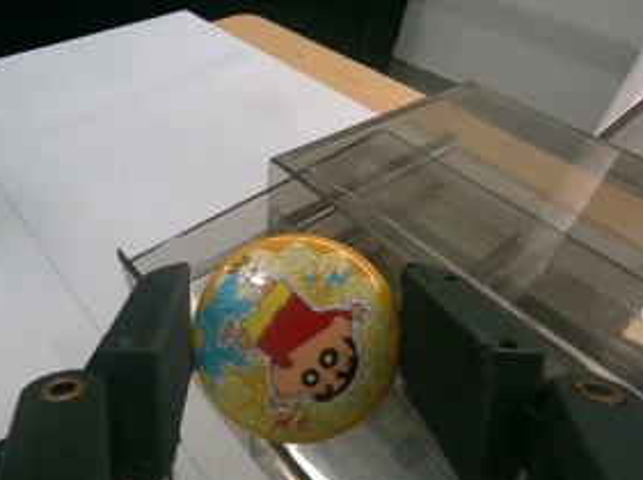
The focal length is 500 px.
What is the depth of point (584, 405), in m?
0.063
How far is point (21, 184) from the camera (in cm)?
35.8
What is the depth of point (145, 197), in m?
0.350
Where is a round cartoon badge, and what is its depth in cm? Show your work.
Pixel: (296, 325)
Opposite edges: (295, 236), (295, 442)
Apparent span = 442 - 236 = 206 px
Real span ≈ 3.6 cm
Depth = focal length · real span / apparent span = 500 · 3.6 / 206 = 8.7 cm
